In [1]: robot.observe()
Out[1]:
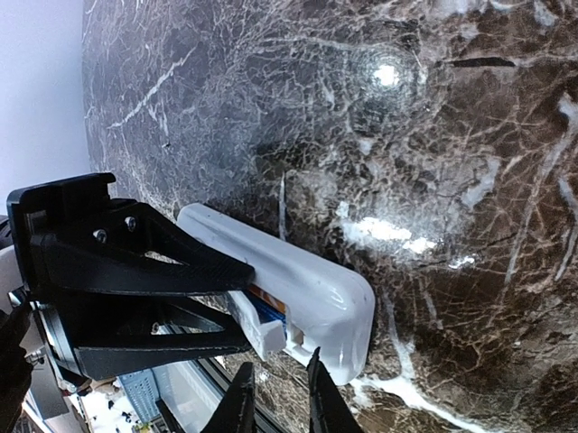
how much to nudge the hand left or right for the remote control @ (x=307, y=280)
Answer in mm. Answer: right 9 millimetres
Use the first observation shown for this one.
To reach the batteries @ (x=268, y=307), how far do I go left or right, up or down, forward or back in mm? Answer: left 5 millimetres, up 11 millimetres, forward 22 millimetres
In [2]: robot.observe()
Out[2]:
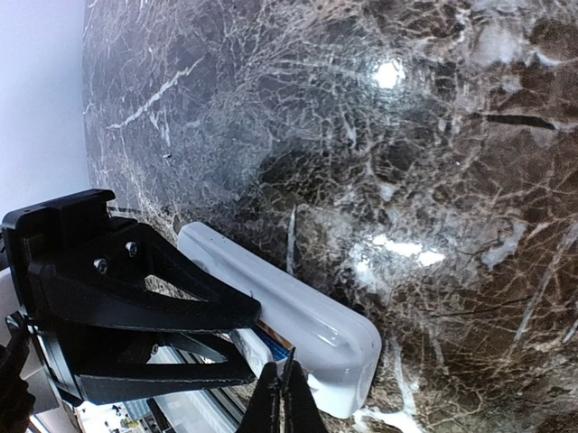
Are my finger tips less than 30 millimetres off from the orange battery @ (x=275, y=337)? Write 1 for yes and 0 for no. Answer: 1
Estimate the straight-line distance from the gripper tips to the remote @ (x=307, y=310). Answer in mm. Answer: 24 millimetres
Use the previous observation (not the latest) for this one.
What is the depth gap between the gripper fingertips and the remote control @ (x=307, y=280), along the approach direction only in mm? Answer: 21 millimetres
